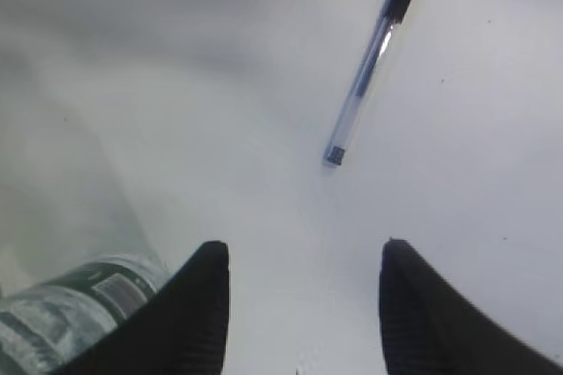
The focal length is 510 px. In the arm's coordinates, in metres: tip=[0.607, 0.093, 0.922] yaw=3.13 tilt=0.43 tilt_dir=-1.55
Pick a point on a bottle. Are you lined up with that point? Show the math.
Bottle: pixel (59, 316)
Where the gripper would land: (306, 221)
Error right in the image ~ -0.080 m
Error up in the image ~ -0.022 m
Image right, in the arm's axes = (cos(yaw), sin(yaw)) = (cos(3.13), sin(3.13)) = (-1.000, 0.012)
Image up, in the arm's axes = (-sin(yaw), cos(yaw)) = (-0.012, -1.000)
Move = error right * image right + error up * image up = -0.080 * (-1.000, 0.012) + (-0.022) * (-0.012, -1.000) = (0.080, 0.021) m
Goal = tip + move = (0.607, 0.093) + (0.080, 0.021) = (0.687, 0.114) m
Length of the move = sqrt(0.080**2 + 0.021**2) = 0.083 m
Lined up (within 0.02 m)? 0.083 >= 0.02, so no
